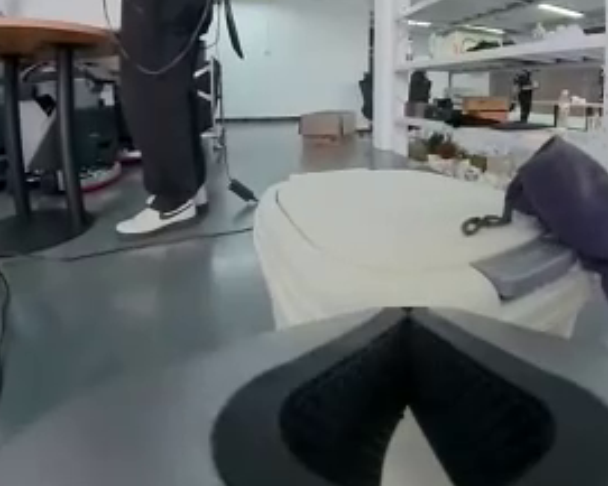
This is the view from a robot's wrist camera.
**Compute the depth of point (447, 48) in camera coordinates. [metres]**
1.780 m

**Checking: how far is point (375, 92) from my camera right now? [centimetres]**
261.8 cm

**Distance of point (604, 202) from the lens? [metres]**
0.140 m

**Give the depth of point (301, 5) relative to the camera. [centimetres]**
483.7 cm

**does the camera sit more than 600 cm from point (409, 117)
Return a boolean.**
false

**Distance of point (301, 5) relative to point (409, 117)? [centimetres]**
401.3 cm

